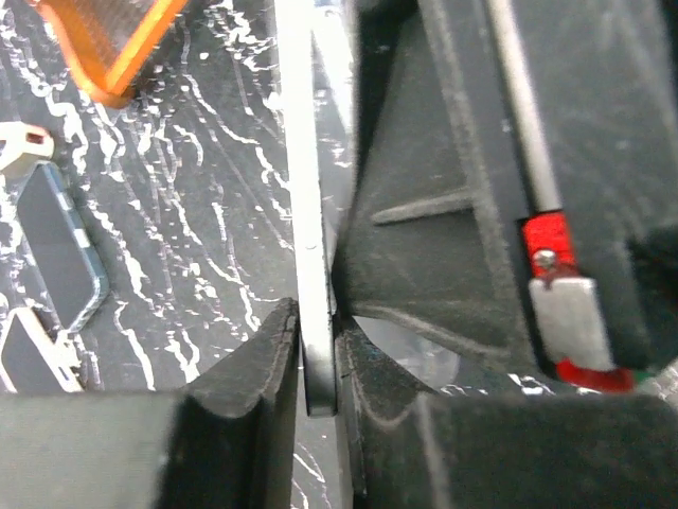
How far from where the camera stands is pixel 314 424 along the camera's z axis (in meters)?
0.266

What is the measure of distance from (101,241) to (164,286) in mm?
88

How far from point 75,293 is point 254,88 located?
0.771 ft

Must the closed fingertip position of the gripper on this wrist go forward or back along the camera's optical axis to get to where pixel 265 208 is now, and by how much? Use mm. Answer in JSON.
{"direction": "forward", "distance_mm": 135}

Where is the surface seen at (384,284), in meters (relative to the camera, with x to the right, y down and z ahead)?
(0.010, 0.007, 0.107)

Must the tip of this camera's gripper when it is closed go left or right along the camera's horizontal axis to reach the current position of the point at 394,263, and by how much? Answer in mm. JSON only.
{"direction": "right", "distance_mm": 20}

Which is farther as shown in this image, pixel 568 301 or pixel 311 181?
pixel 311 181

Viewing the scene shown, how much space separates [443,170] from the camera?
3.19 inches

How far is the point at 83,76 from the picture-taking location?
0.318m

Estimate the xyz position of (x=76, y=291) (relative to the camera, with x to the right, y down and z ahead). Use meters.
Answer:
(-0.221, 0.031, 0.375)

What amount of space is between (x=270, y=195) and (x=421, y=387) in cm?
21.3

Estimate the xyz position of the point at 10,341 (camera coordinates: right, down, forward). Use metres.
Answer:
(-0.321, 0.085, 0.430)

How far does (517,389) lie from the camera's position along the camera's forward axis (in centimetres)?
21.0

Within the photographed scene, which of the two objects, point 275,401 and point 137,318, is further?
point 137,318

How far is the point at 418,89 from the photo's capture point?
81 mm

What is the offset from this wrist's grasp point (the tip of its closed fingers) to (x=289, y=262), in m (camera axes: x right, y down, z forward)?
(-0.022, -0.014, 0.126)

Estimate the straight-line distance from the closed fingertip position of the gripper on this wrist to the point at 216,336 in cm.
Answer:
17.7

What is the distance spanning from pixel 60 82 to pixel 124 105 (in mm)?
119

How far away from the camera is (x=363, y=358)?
0.317ft

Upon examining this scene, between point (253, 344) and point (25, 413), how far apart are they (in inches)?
2.90

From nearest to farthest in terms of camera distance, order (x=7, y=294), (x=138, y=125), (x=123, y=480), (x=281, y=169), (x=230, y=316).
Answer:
(x=123, y=480), (x=281, y=169), (x=230, y=316), (x=138, y=125), (x=7, y=294)

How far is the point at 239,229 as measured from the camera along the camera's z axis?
295 mm

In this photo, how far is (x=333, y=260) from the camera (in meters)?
0.125

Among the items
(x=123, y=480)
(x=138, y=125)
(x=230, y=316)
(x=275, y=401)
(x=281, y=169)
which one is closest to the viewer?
(x=123, y=480)

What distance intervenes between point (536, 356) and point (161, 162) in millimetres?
329

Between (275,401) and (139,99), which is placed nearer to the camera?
(275,401)

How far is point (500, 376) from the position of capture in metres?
0.214
